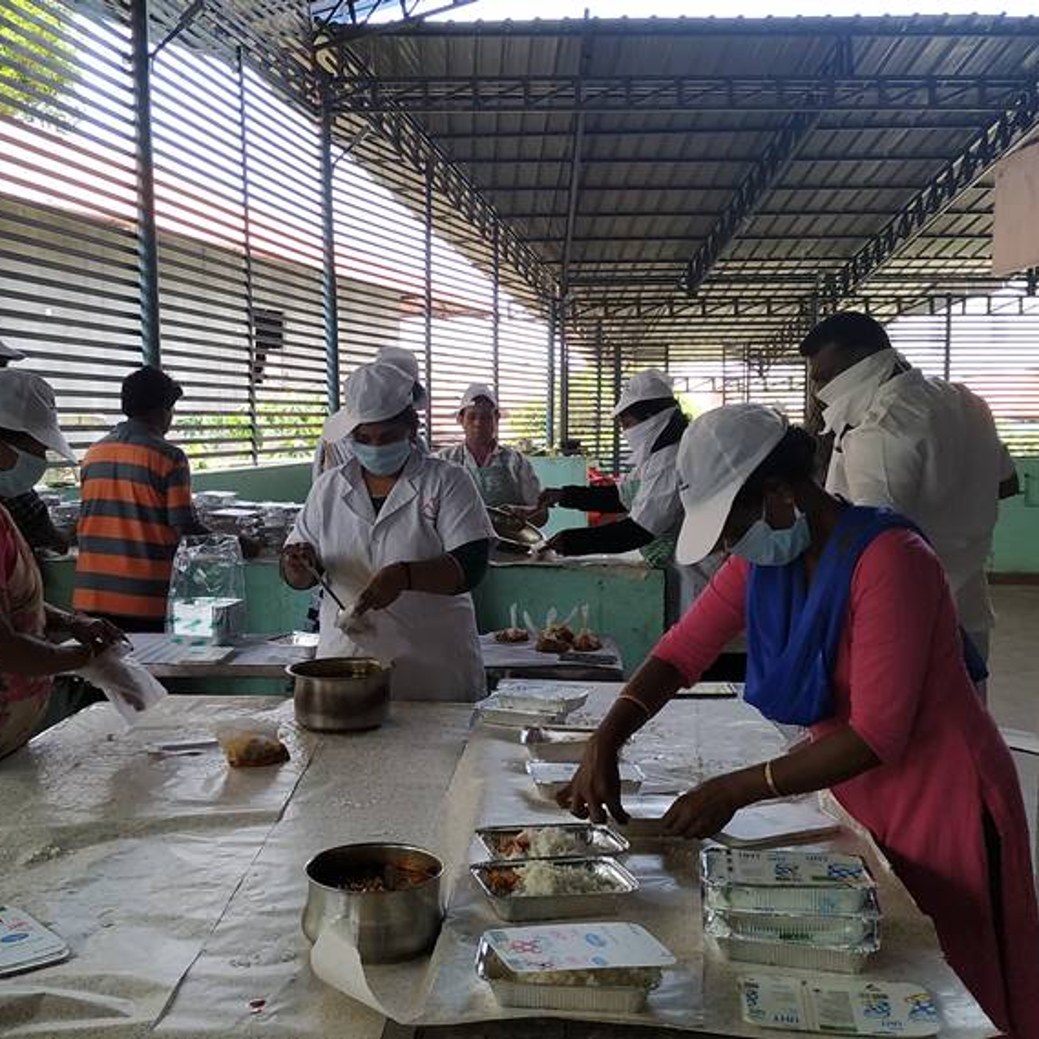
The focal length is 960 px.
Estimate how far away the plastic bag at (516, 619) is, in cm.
288.8
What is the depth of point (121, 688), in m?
1.813
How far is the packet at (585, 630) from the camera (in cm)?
280.8
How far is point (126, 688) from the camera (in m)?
1.813
